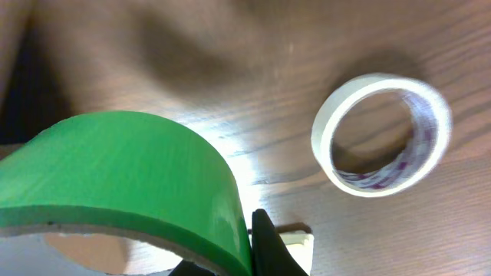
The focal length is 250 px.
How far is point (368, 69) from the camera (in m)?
0.187
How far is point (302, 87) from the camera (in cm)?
19.0
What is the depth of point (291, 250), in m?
0.229
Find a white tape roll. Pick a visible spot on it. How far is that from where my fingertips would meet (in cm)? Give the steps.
Where the fingertips would meet: at (242, 228), depth: about 9.5 cm
White tape roll: at (380, 183), depth: about 20.1 cm
Ahead = object depth - fingertip depth = 20.1 - 9.5 = 10.6 cm
Right of the fingertips: about 11.2 cm
Down from the fingertips: about 0.3 cm
Distance = sqrt(ahead^2 + right^2 + down^2) = sqrt(10.6^2 + 11.2^2 + 0.3^2) = 15.4 cm
